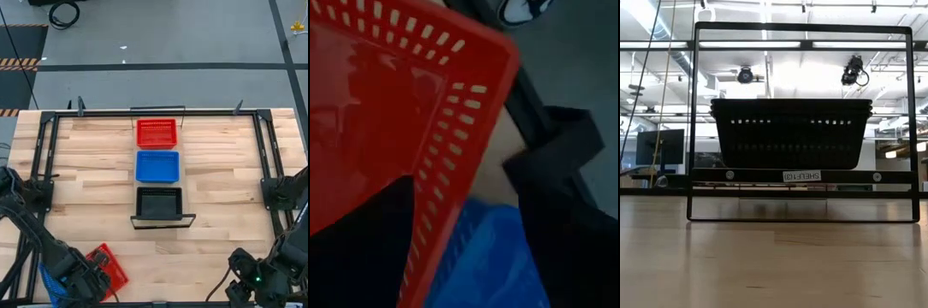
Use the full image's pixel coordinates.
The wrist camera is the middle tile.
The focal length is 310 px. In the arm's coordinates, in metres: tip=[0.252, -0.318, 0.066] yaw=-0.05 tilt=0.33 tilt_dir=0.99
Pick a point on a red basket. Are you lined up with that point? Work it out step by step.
Red basket: pixel (318, 127)
Spot straight below the gripper: (463, 184)
Offset right in the image ≈ -0.067 m
Offset up in the image ≈ 0.022 m
Image right, in the arm's axes = (cos(yaw), sin(yaw)) = (cos(-0.05), sin(-0.05)) = (0.999, -0.050)
Image up, in the arm's axes = (-sin(yaw), cos(yaw)) = (0.050, 0.999)
Move = offset right · image right + offset up · image up = -0.067 · (0.999, -0.050) + 0.022 · (0.050, 0.999) = (-0.066, 0.025) m
Goal = tip + move = (0.252, -0.318) + (-0.066, 0.025) = (0.186, -0.293) m
Length of the move = √((-0.066)² + 0.025²) = 0.071 m
Lined up (within 0.02 m)? 0.071 ≥ 0.02, so no
